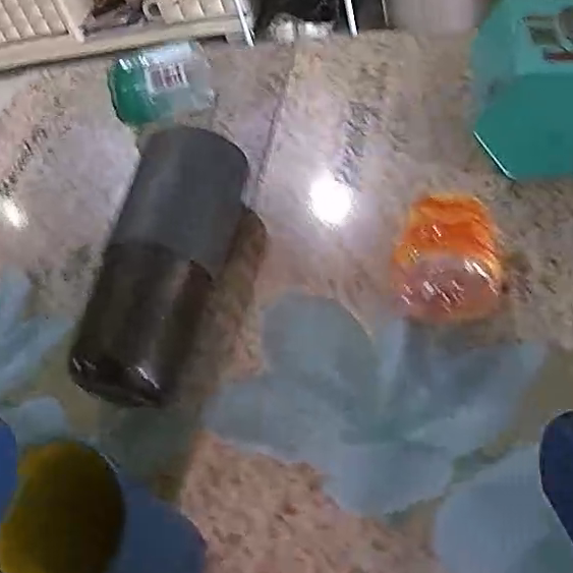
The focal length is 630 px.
Prompt: How broad is the black tumbler near column 167, row 246?
Response: The black tumbler near column 167, row 246 is approximately 70 millimeters in width.

Prompt: what is distance of the teal hexagonal box to the camera
Response: The estimated depth of the teal hexagonal box from the camera is 362 millimeters.

